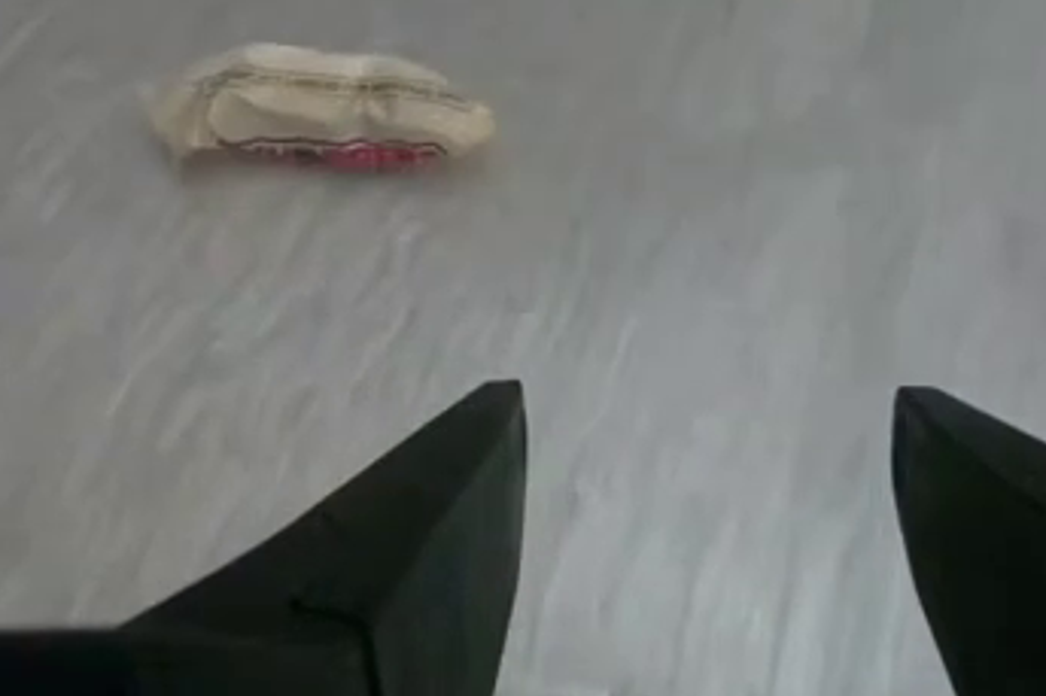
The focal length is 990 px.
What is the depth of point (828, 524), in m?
0.217
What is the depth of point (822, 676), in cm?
20.1
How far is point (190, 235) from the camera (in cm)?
23.2
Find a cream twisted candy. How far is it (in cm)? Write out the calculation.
Pixel: (269, 101)
Endpoints: (160, 96), (493, 119)
Apparent size = √((493 − 160)² + (119 − 96)²) = 334 px
Actual size ≈ 7.8 cm
Distance from the camera = focal length × actual size ÷ apparent size = 990 × 7.8 ÷ 334 = 23.1 cm
